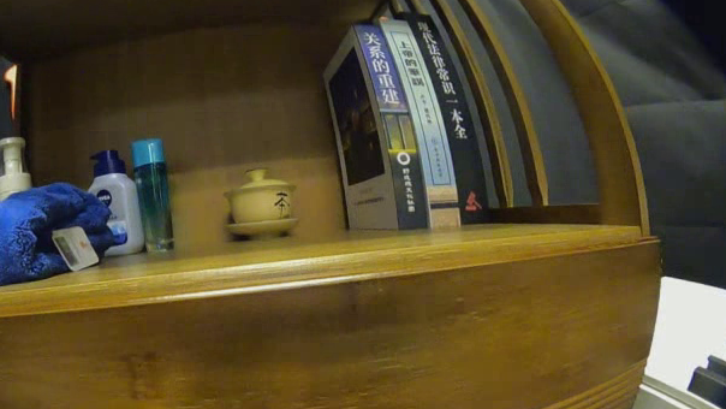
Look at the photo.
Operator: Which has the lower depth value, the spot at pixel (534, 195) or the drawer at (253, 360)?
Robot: The drawer at (253, 360)
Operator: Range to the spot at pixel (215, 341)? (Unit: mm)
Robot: 134 mm
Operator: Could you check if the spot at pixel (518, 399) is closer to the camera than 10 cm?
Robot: No
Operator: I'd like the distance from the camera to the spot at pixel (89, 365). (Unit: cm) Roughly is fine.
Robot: 11 cm
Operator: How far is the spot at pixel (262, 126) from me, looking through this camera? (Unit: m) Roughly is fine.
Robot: 0.52 m
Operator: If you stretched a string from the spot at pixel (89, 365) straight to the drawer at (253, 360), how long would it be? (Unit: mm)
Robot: 69 mm
